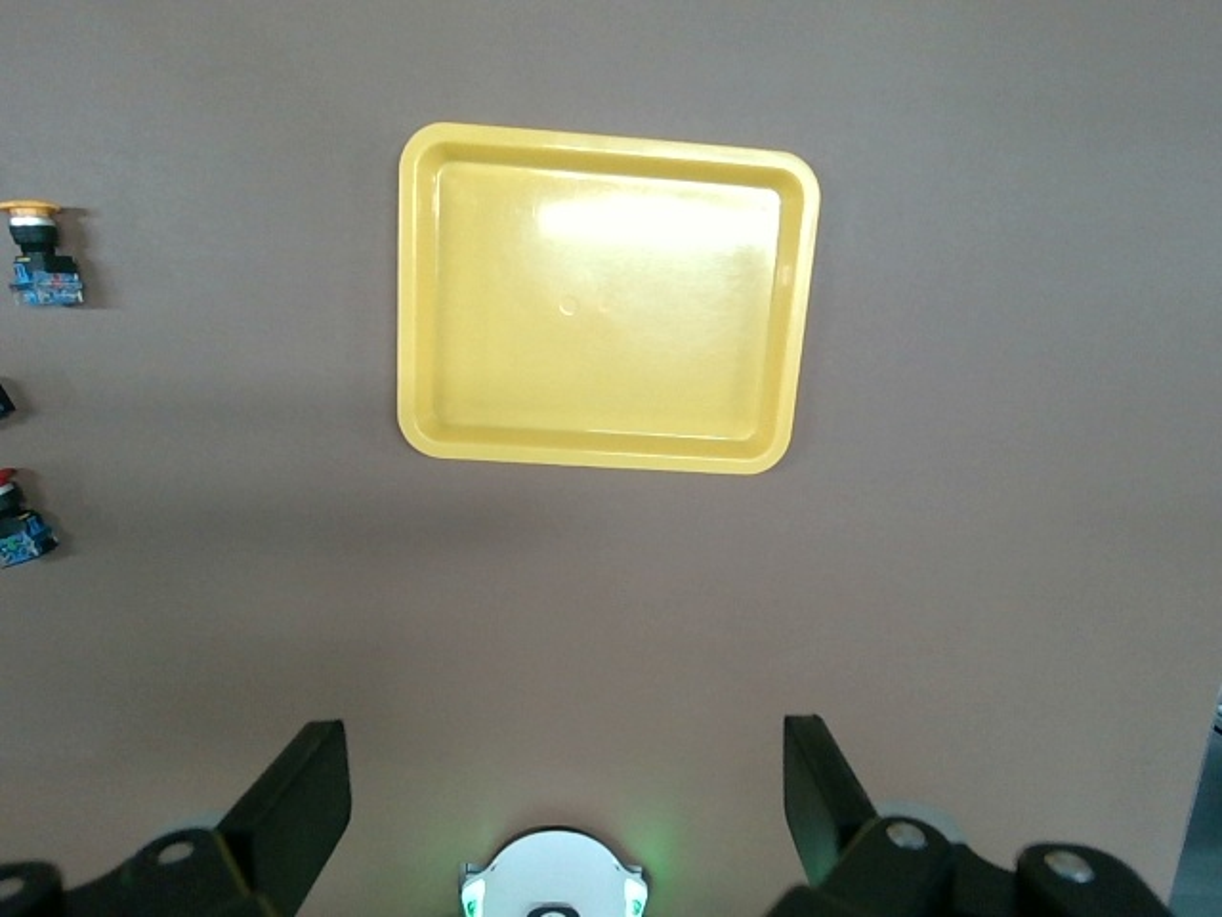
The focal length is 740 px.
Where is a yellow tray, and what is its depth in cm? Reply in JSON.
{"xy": [606, 298], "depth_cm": 62.4}
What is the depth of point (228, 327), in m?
0.616
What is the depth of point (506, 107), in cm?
58.5
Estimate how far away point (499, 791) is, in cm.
73.1
